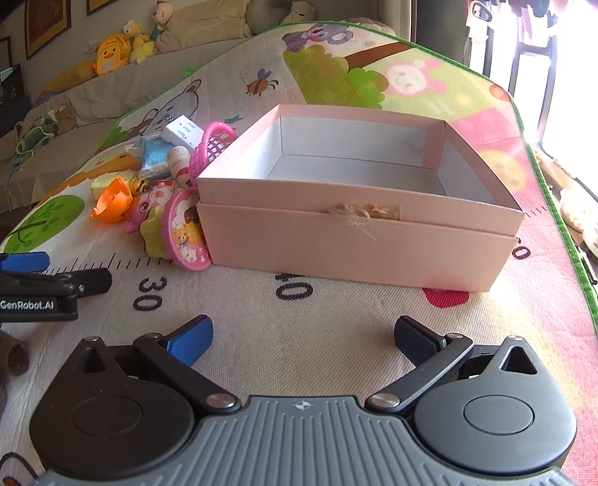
Query: camera to the blue packet near 153,156 distance pls
Use millimeters.
Result: roughly 271 millimetres
Query: Roughly how far is the pink basket near 213,145 from the pink pig toy near 149,202 in the actual scene, in millimeters?
Result: roughly 68 millimetres
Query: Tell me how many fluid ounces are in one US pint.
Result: One US pint contains 16 US fluid ounces.
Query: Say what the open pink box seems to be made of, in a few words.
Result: Cardboard or stiff paperboard.
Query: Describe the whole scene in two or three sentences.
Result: An open, empty-looking pink box sits on a colourful children's play mat, with a pile of small, bright toys to its left. A gripper with two open jaws is in the foreground, and part of another dark device labelled GenRobot.AI shows at the left edge. Behind the mat is a light-coloured sofa with cushions and plush toys, and bright light comes in from the right.
Query: Where along the depth axis is the spot near 111,203, counting from the camera, in millimeters?
Result: roughly 214 millimetres
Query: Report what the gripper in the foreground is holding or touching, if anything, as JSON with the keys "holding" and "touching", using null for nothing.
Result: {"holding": null, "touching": null}
